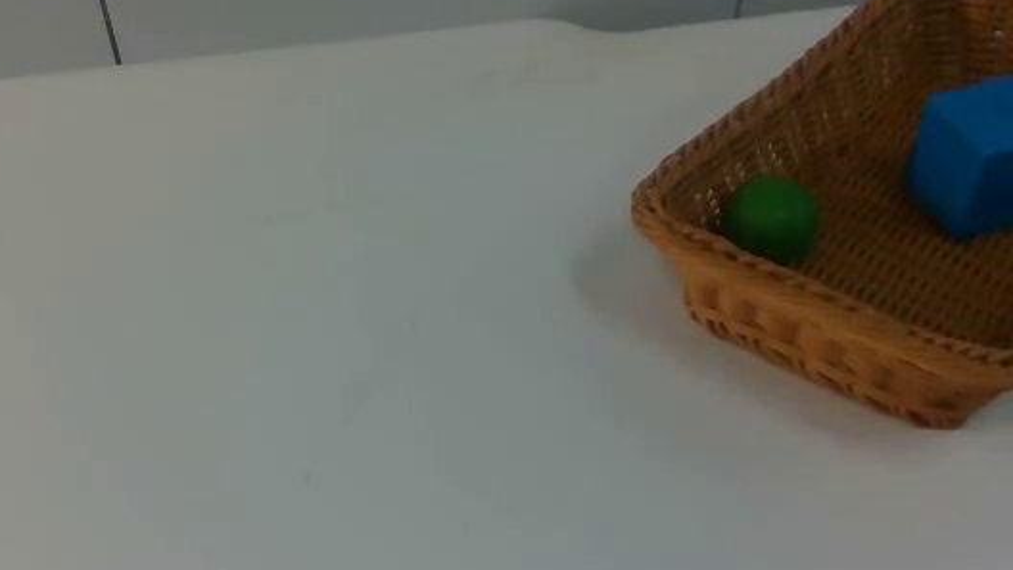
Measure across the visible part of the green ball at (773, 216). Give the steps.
Real span ~ 4.4 cm
Opposite edges: (729, 194), (814, 237)
Apparent span = sqrt((814 - 729)**2 + (237 - 194)**2) = 95 px
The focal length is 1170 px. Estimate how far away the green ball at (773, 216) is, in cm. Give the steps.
Depth = focal length * real span / apparent span = 1170 * 4.4 / 95 = 54.2 cm
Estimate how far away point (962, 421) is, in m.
0.507
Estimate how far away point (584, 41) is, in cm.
73.3
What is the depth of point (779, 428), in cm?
51.9
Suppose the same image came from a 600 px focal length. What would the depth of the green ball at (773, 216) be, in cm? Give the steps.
Depth = focal length * real span / apparent span = 600 * 4.4 / 95 = 27.8 cm
